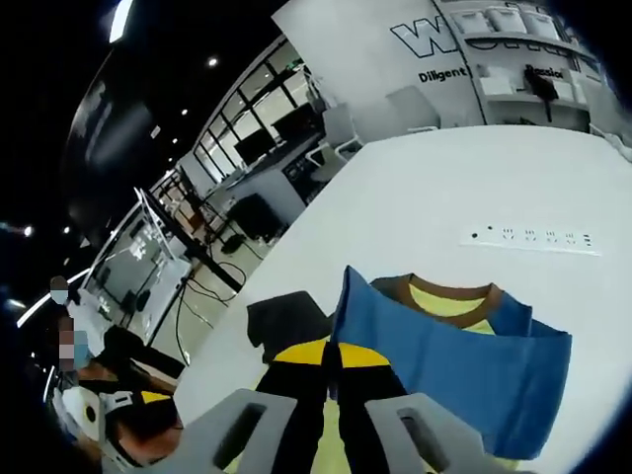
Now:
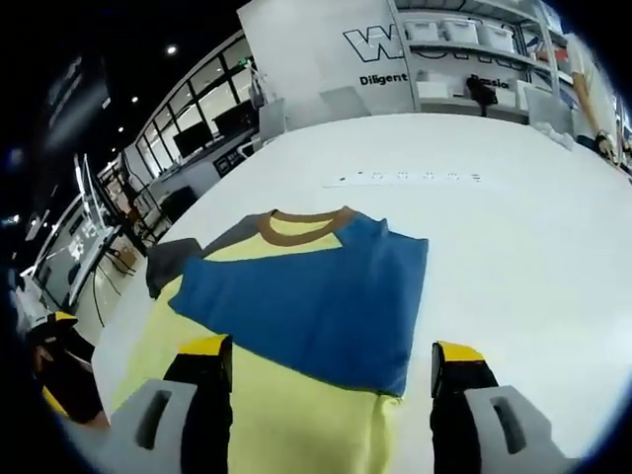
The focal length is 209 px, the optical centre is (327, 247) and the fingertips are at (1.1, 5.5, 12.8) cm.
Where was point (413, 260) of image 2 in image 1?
[560, 356]
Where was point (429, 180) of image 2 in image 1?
[552, 244]
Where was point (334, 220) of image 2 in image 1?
[485, 302]
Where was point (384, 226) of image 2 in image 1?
[530, 314]
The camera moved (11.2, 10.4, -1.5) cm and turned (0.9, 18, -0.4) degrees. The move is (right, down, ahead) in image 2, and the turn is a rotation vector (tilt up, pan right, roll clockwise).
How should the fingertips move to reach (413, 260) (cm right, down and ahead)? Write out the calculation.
Match in image 1: (560, 356)
Lens distortion: too large to triangulate
Depth ≈ 18.3 cm
Right of the camera ≈ 8.0 cm
Down from the camera ≈ 1.2 cm
From the fingertips = (right, down, depth) − fingertips = (8.0, 1.2, 18.3) − (1.1, 5.5, 12.8) = (6.9, -4.3, 5.5) cm
Between the fingers? no
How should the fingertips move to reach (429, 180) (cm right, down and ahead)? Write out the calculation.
Match in image 1: (552, 244)
Lens distortion: too large to triangulate
Depth ≈ 28.0 cm
Right of the camera ≈ 15.5 cm
Down from the camera ≈ -10.3 cm
From the fingertips = (right, down, depth) − fingertips = (15.5, -10.3, 28.0) − (1.1, 5.5, 12.8) = (14.4, -15.8, 15.2) cm
Between the fingers? no
